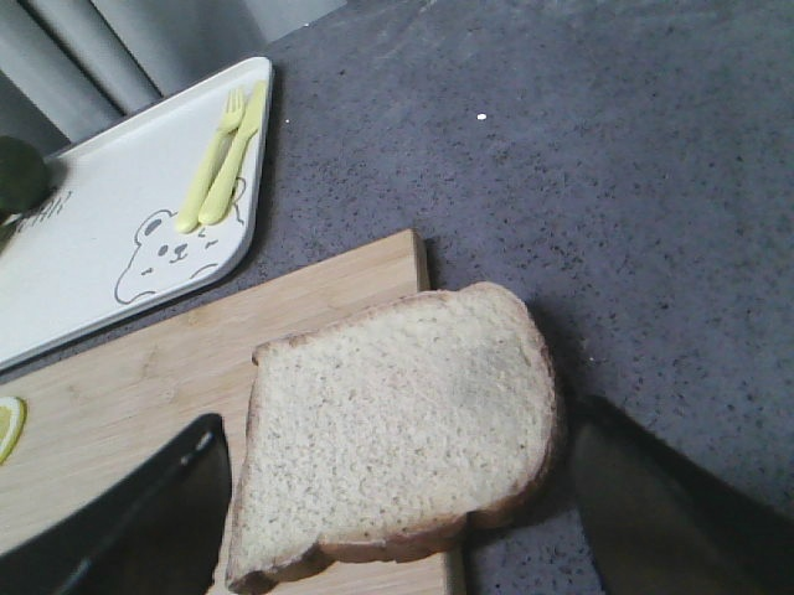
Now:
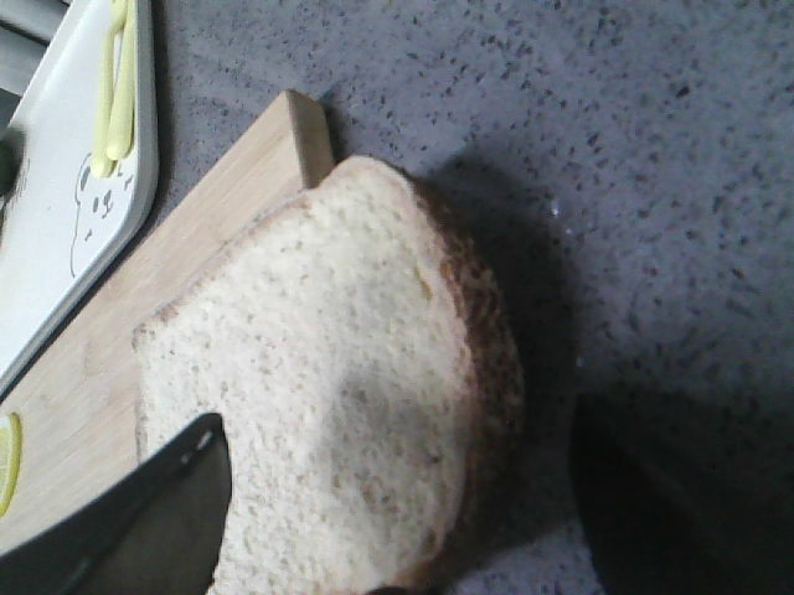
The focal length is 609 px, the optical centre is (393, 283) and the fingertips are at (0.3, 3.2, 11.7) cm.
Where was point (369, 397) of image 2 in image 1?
[479, 410]
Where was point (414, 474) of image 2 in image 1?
[508, 452]
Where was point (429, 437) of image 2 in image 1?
[520, 434]
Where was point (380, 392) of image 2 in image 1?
[488, 408]
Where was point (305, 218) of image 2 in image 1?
[442, 306]
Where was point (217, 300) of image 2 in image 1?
[354, 339]
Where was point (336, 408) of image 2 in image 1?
[453, 413]
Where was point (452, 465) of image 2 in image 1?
[535, 449]
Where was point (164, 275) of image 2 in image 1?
[262, 318]
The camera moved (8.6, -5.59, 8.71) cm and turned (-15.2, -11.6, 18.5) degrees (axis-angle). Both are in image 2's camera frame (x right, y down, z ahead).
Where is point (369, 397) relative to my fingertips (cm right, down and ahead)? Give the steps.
Match in image 1: (479, 410)
Lens distortion: small
With the camera's turn undone = (479, 410) rotated by (15.2, 11.6, -18.5) degrees = (618, 196)
Shift in x = 618 − 369 = 249 px
Pixels from centre = 618 − 393 = 225 px
Depth = (focal length × move right − pixels from centre × move ahead) / shift = (609 × 8.6 − 225 × 8.71) / 249 = (5237.4 − 1959.75) / 249 = 3277.65 / 249 = 13.2 cm
Right of the camera = (x − centre x) × depth / focal length = (369 − 393) × 13.2 / 609 = -0.5 cm
Down from the camera = (y − centre y) × depth / focal length = (397 − 283) × 13.2 / 609 = 2.5 cm
From the fingertips = (right, down, depth) − fingertips = (-0.5, 2.5, 13.2) − (0.3, 3.2, 11.7) = (-0.8, -0.7, 1.5) cm
Between the fingers? no
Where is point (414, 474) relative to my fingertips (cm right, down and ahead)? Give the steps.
Match in image 1: (508, 452)
Lens distortion: small
With the camera's turn undone = (508, 452) rotated by (15.2, 11.6, -18.5) degrees = (660, 227)
Shift in y = 227 − 474 = -247 px
Pixels from centre = 227 − 283 = -56 px
Depth = (focal length × move down − pixels from centre × move ahead) / shift = (609 × (-5.59) − (-56) × 8.71) / (-247) = (-3404.31 − (-487.76)) / (-247) = -2916.55 / (-247) = 11.8 cm
Right of the camera = (x − centre x) × depth / focal length = (414 − 393) × 11.8 / 609 = 0.4 cm
Down from the camera = (y − centre y) × depth / focal length = (474 − 283) × 11.8 / 609 = 3.7 cm
From the fingertips = (right, down, depth) − fingertips = (0.4, 3.7, 11.8) − (0.3, 3.2, 11.7) = (0.1, 0.5, 0.1) cm
Between the fingers? yes
